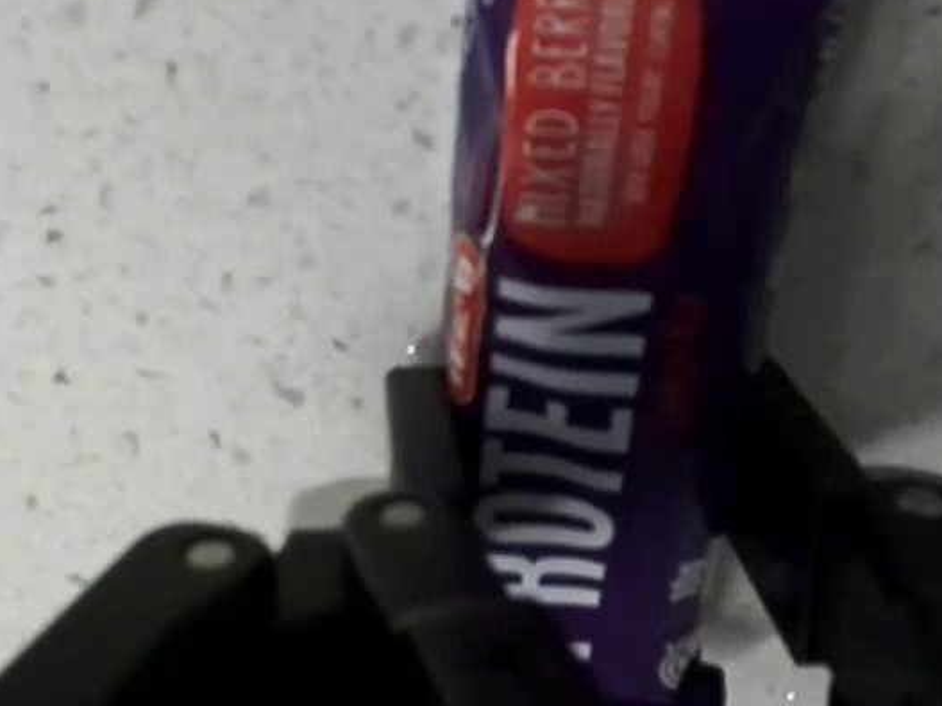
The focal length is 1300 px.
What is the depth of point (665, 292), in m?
0.135
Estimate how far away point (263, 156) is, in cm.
15.8
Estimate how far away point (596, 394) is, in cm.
14.2
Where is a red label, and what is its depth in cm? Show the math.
Location: (601, 58)
Edge pixels: (506, 83), (696, 93)
Apparent size = √((696 − 506)² + (93 − 83)²) = 190 px
Physical size ≈ 1.8 cm
Depth = focal length × physical size / apparent size = 1300 × 1.8 / 190 = 12.3 cm
